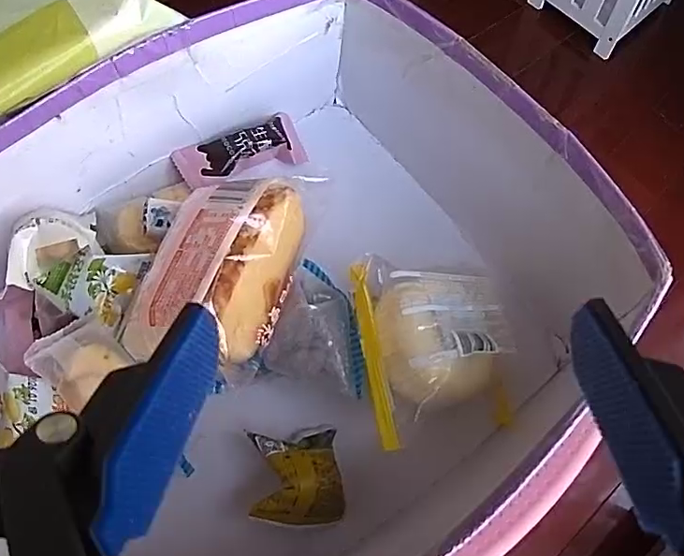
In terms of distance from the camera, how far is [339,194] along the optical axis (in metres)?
0.365

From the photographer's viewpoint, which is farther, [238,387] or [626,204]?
[238,387]

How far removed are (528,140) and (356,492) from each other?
203 millimetres

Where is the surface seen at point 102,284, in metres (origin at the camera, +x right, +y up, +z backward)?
(-0.123, -0.007, -0.281)

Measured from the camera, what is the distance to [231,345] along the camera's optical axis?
0.266 metres

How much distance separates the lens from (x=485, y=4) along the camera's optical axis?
1102 mm

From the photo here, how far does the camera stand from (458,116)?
0.996 feet

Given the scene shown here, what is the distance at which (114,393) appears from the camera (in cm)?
8.8

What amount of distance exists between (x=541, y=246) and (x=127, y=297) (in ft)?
0.726

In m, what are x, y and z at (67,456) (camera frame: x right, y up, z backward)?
(-0.038, -0.026, -0.072)

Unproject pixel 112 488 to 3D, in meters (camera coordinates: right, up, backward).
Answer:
(-0.031, -0.030, -0.072)

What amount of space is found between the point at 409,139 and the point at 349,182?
48 millimetres

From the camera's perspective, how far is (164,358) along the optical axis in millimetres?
98

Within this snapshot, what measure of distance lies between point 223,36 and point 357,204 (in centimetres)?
13.5

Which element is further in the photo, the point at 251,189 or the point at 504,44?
the point at 504,44

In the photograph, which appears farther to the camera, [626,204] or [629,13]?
[629,13]

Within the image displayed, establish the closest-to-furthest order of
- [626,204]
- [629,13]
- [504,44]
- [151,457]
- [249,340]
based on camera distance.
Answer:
1. [151,457]
2. [626,204]
3. [249,340]
4. [629,13]
5. [504,44]

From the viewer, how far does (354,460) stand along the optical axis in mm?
300

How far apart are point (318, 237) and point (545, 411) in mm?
168

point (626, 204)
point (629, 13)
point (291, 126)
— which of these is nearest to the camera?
point (626, 204)

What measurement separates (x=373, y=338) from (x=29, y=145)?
0.196m

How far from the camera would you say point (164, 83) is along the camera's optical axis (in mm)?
289

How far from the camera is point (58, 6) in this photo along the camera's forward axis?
239 mm
